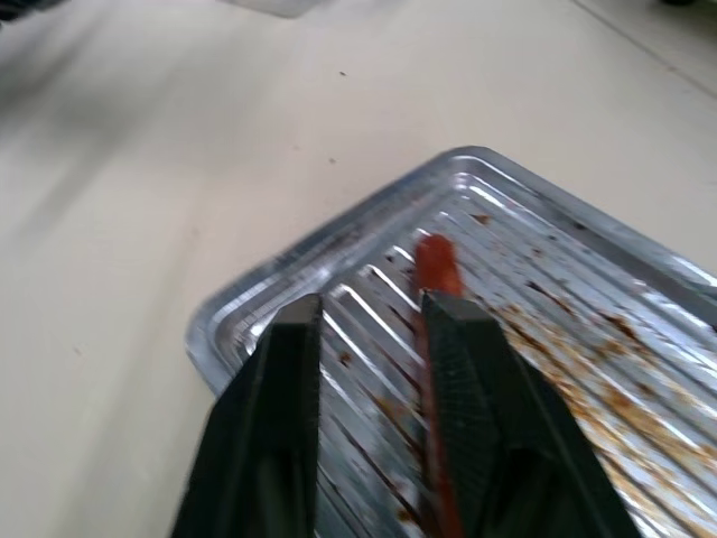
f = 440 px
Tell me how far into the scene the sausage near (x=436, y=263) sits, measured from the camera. Roughly 6.3 in
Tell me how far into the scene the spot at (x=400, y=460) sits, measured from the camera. Roughly 4.8 in
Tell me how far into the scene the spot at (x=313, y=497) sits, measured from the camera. Roughly 2.5 in
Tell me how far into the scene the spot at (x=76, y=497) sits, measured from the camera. Roughly 5.1 in
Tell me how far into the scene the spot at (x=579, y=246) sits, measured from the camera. Roughly 6.3 in
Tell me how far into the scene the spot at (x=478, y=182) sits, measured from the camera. Roughly 7.3 in
